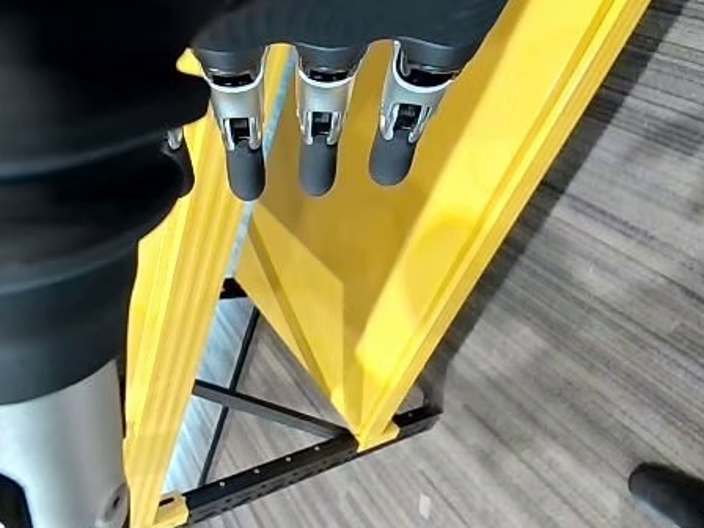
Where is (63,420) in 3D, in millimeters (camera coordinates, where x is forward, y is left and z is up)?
(74, 46, -25)

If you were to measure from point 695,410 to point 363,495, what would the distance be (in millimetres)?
635

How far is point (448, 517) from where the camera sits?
0.91 m

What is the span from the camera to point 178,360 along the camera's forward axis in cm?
42.1

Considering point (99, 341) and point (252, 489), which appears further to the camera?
point (252, 489)

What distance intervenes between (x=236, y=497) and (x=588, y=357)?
1.712ft

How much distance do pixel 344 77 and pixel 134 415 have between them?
16.24 inches

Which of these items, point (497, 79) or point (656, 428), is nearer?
point (497, 79)

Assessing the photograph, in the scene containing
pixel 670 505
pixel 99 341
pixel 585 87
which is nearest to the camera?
pixel 99 341

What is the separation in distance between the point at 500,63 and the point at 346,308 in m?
0.40

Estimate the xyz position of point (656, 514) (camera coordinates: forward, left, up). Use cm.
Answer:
(68.4, -38.8, -32.3)

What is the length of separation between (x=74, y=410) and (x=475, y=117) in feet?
1.95

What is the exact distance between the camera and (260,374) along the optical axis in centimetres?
128.4

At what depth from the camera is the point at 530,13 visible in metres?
0.55

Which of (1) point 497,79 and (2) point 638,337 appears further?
(2) point 638,337

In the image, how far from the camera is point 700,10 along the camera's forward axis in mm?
621

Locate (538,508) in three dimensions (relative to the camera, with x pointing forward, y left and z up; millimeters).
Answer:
(796, -282, -374)

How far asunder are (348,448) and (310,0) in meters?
0.76

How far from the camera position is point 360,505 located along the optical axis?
1.06 meters

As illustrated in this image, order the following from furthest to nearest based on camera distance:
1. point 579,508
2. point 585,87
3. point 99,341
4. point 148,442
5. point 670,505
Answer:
point 579,508, point 670,505, point 585,87, point 148,442, point 99,341

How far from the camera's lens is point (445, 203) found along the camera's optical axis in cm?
63.6

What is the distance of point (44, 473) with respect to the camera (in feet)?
0.25

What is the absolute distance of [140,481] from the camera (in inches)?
19.39
